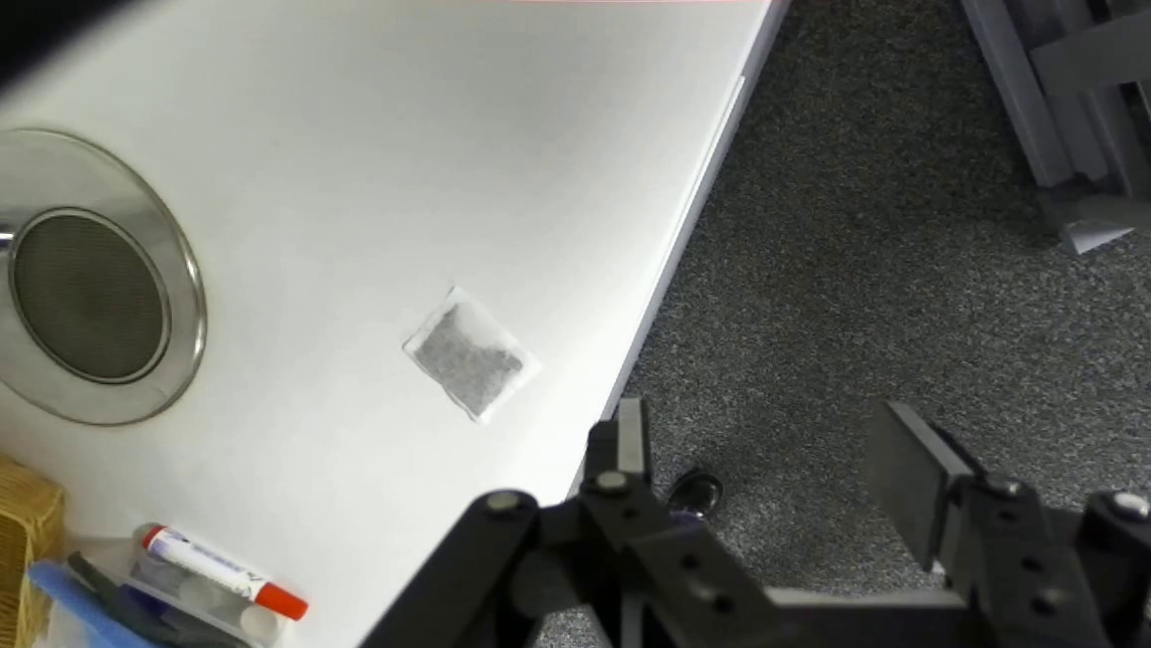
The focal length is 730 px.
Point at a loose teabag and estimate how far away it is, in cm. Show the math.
Pixel: (471, 356)
Edges: (430, 316), (511, 396)
Apparent size = sqrt((511 - 430)^2 + (396 - 316)^2) = 114 px
Actual size ≈ 7.7 cm
Distance from the camera = focal length * actual size / apparent size = 730 * 7.7 / 114 = 49.3 cm
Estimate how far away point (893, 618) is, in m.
0.097
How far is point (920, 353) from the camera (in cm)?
141.5
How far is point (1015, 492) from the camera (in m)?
0.127
